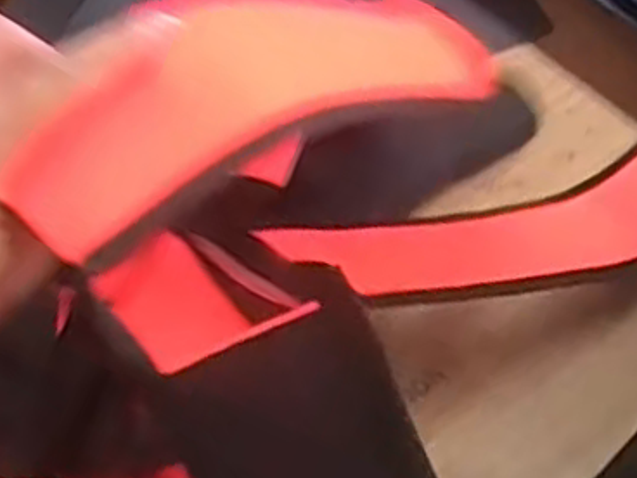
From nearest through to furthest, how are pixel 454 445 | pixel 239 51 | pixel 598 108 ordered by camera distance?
pixel 239 51 → pixel 454 445 → pixel 598 108

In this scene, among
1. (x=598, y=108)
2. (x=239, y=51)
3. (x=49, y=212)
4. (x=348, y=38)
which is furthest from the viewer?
(x=598, y=108)

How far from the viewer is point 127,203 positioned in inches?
12.38

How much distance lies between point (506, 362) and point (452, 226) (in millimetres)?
104

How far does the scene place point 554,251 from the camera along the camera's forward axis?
2.075 ft

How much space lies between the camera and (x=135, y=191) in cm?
31.7

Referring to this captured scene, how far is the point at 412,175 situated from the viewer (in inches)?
28.96

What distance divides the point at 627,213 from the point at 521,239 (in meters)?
0.09

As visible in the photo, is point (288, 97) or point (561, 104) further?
point (561, 104)

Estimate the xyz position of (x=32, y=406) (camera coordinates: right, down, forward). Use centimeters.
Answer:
(-18.0, 10.5, 64.1)

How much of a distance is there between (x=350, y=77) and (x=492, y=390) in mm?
327

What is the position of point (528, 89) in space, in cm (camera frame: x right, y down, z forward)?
(16.6, -11.8, 82.3)

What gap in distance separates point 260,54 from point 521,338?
0.37m

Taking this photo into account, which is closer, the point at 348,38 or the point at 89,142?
the point at 89,142

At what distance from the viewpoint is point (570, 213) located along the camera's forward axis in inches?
26.44

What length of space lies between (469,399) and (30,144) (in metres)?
0.42

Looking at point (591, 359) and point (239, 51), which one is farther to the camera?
point (591, 359)

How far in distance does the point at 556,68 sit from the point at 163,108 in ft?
1.84

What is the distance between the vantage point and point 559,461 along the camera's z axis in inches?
25.55

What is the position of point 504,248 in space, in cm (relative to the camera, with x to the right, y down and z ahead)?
(11.1, 0.5, 62.6)

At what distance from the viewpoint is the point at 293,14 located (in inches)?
16.32

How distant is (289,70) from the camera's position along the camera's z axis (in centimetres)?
37.1

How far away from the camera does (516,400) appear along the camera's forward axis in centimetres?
66.4
